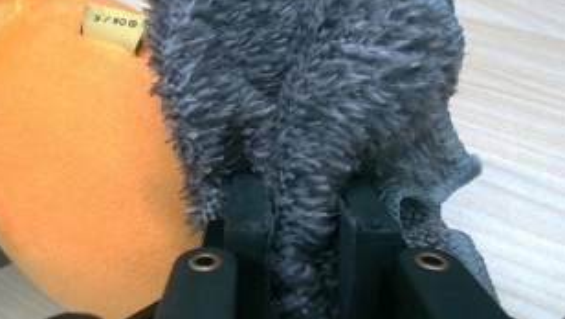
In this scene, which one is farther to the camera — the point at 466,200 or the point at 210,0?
the point at 466,200

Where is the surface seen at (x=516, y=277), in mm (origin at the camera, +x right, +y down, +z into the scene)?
(106, 54, 186)

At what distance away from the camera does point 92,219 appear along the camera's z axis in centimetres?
10.7

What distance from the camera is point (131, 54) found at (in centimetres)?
11.3

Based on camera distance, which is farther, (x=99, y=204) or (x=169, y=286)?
(x=99, y=204)

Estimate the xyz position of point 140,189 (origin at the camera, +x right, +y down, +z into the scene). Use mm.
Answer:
(-39, 8, 108)

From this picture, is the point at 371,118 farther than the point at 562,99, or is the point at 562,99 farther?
the point at 562,99

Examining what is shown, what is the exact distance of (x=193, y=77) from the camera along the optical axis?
88mm

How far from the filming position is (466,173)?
11.1 centimetres

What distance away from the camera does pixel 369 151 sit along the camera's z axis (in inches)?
3.64

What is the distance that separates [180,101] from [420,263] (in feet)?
0.193

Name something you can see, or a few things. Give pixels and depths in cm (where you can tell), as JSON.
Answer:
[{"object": "plush", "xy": [44, 164], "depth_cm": 12.5}, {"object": "grey fuzzy cloth", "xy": [303, 90], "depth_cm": 8.7}, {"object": "small yellow tag", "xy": [114, 28]}]

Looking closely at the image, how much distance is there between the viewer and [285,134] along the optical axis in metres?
0.088

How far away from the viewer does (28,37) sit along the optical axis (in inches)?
5.05

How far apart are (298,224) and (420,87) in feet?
0.129

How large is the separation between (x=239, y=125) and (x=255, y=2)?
0.028 meters

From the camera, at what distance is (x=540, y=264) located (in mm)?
188

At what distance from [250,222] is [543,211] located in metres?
0.185
